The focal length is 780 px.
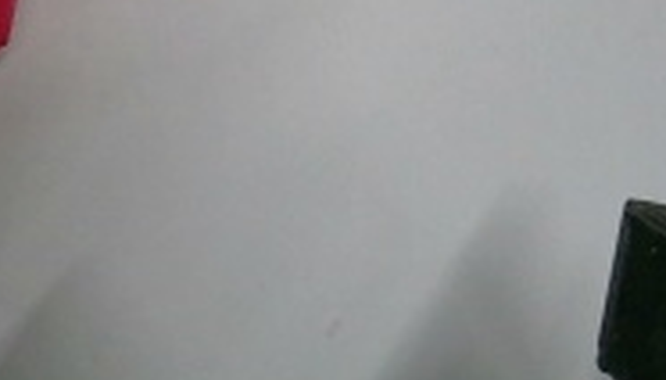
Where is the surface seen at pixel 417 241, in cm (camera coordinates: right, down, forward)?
(1.3, 0.8, 12.6)

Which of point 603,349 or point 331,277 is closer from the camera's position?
point 603,349

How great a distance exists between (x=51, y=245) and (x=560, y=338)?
79 millimetres

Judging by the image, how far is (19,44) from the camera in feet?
0.415

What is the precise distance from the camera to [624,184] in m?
0.139

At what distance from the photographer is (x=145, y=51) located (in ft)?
0.430

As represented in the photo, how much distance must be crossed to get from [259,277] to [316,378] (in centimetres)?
1.7

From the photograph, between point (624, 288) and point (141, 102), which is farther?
point (141, 102)

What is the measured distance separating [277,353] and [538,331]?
41 millimetres

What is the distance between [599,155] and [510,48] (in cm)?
2.5

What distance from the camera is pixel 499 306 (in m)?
0.124

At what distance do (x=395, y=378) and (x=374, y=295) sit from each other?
0.013 m

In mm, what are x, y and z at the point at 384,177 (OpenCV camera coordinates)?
(8, -2, 130)

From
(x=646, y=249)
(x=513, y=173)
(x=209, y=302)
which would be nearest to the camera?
(x=646, y=249)

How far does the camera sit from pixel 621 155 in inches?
5.58

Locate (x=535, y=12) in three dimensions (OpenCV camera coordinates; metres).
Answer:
(0.037, -0.033, 0.153)

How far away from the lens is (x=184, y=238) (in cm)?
11.8

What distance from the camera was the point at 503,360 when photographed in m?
0.121

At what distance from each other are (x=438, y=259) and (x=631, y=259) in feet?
0.120

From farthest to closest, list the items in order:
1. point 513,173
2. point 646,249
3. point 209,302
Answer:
point 513,173
point 209,302
point 646,249

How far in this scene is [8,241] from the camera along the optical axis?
11.2 cm

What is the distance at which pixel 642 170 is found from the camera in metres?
0.141

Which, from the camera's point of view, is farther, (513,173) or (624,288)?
(513,173)
